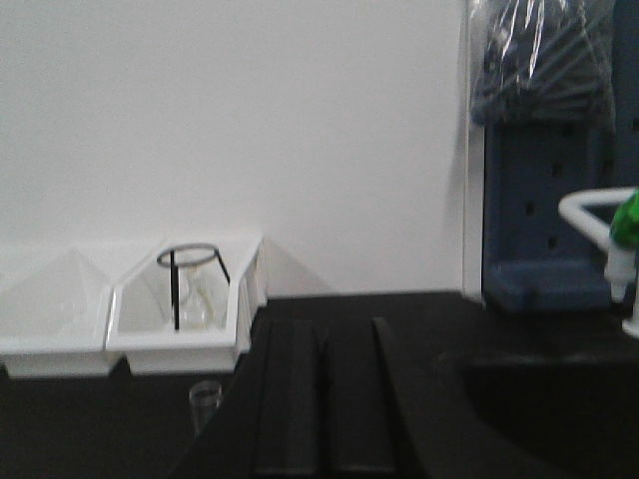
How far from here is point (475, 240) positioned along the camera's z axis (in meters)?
0.75

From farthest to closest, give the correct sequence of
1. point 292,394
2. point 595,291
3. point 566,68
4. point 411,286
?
point 411,286, point 595,291, point 566,68, point 292,394

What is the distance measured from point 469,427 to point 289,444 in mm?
27

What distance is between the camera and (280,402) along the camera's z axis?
8.3 centimetres

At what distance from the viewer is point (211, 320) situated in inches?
27.10

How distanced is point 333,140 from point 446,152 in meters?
0.17

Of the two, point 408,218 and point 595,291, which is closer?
point 595,291

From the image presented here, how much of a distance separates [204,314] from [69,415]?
0.19 m

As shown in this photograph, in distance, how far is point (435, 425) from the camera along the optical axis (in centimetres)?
7.5

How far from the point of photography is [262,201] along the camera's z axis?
764 millimetres

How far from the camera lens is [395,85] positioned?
709mm

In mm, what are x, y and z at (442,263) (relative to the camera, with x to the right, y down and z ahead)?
(193, 66, 779)

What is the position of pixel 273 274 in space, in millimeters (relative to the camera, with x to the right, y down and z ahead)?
(-76, 86, 800)

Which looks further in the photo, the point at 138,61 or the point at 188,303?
the point at 138,61

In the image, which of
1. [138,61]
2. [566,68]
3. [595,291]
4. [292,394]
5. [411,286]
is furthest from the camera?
[411,286]

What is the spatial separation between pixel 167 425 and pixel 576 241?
60.3 centimetres

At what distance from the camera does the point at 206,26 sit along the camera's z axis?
697mm

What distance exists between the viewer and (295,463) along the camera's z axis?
0.07 m

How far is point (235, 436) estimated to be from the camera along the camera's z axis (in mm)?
75

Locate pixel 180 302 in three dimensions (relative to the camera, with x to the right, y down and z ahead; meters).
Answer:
(-0.182, 0.106, 0.647)

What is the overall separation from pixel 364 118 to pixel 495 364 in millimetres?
376

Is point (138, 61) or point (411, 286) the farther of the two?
point (411, 286)

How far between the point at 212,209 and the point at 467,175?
1.281 feet
